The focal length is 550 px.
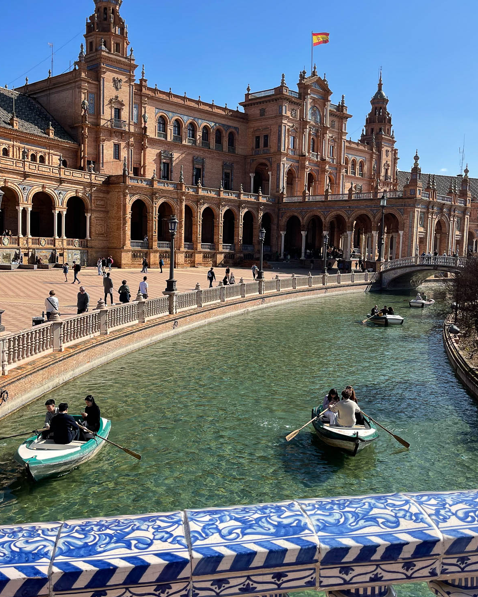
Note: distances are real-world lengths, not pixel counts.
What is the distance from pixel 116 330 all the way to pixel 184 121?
152 feet

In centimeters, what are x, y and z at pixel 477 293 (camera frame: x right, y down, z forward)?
(930, -22, 2120)

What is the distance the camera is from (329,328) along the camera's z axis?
27.8m

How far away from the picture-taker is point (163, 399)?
15027mm

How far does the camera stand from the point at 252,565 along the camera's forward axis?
175 centimetres

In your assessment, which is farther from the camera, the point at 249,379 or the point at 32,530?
the point at 249,379

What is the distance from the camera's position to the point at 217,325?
88.4ft

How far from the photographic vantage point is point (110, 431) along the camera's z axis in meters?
12.6

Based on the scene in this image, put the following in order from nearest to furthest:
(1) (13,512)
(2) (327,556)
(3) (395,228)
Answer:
(2) (327,556) < (1) (13,512) < (3) (395,228)

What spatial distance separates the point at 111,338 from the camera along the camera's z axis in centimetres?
1867

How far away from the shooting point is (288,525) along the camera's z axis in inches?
75.4

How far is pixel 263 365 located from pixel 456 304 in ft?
49.3

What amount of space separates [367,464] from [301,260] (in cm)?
4991

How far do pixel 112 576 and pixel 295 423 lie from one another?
12.3 m

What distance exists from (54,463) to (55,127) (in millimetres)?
47931

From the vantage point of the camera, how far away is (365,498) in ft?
7.12

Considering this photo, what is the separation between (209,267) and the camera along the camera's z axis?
5504cm

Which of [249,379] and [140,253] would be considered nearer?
[249,379]

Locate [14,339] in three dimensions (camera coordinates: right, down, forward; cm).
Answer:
(-558, 102, 1364)

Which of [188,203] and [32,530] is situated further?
[188,203]

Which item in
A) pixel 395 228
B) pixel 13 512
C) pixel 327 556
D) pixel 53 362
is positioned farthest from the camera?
pixel 395 228

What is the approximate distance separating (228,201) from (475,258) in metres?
31.7

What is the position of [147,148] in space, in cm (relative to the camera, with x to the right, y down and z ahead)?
(-943, -1556, 5641)
